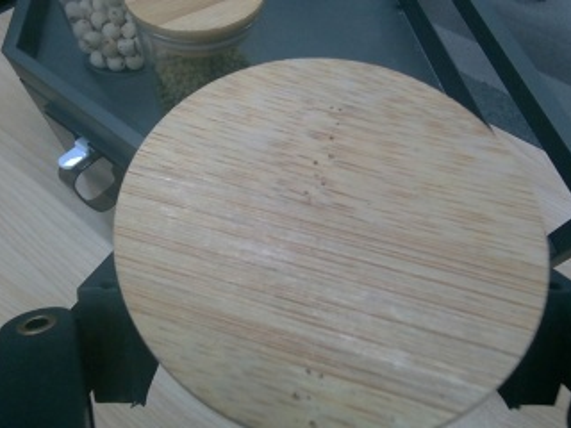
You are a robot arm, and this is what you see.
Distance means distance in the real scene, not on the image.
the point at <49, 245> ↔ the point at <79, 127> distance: 5.0 in.
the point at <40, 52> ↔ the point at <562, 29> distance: 72.8 in.
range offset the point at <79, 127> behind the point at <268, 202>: 6.9 in.
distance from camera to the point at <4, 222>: 12.4 in.
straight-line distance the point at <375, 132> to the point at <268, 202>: 0.8 in.
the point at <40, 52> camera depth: 10.1 in.
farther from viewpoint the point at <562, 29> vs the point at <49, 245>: The point at <562, 29>.
